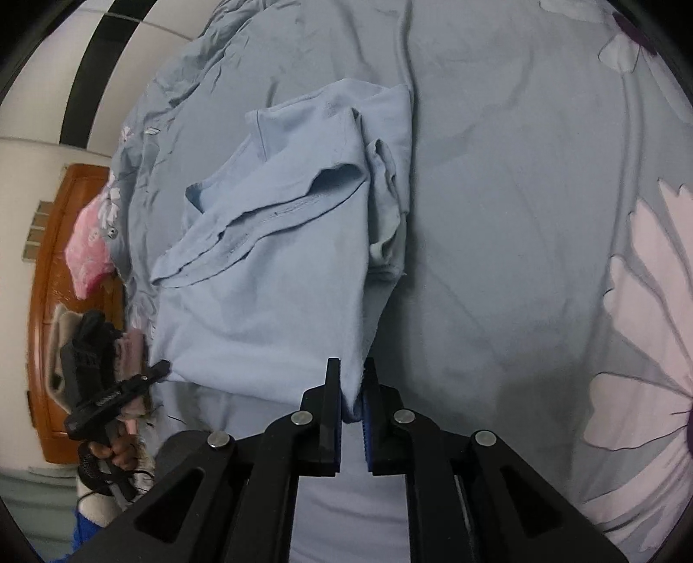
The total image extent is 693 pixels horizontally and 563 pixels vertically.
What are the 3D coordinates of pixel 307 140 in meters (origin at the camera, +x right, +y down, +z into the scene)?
(-0.027, -0.114, 0.169)

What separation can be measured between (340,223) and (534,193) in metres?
0.11

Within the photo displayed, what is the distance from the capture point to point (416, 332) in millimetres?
137

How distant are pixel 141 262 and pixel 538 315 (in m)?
0.70

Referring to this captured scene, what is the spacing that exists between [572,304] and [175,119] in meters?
0.82

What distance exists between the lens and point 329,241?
0.15 meters

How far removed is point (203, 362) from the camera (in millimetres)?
236

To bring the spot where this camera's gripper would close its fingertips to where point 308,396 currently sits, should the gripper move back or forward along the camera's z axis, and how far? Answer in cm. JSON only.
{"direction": "back", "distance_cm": 3.8}

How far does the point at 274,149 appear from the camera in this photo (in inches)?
7.78

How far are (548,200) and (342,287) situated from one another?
11.7 centimetres

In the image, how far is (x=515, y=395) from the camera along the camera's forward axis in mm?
102

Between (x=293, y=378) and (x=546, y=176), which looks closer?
(x=546, y=176)

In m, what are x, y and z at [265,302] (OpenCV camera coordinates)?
(-0.055, 0.005, 0.181)

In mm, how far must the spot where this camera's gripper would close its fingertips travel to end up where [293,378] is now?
44

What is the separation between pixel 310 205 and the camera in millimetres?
155

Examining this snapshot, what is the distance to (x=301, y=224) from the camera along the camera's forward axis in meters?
0.16

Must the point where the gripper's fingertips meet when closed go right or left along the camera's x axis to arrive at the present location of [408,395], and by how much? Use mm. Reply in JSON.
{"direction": "right", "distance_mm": 35}

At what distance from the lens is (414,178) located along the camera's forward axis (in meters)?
0.14

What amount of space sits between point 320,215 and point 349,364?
90 millimetres

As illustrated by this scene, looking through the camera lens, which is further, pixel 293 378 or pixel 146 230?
pixel 146 230

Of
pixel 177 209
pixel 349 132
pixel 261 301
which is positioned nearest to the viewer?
pixel 349 132

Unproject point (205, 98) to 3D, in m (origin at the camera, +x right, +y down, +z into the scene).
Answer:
(-0.305, -0.436, 0.402)

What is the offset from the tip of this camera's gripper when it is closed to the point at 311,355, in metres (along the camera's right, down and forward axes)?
(-0.020, -0.002, 0.021)

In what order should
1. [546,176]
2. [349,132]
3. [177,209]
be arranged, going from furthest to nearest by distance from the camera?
[177,209]
[349,132]
[546,176]

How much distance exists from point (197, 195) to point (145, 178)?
0.46m

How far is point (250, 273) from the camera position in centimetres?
18.9

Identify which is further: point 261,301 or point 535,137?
point 261,301
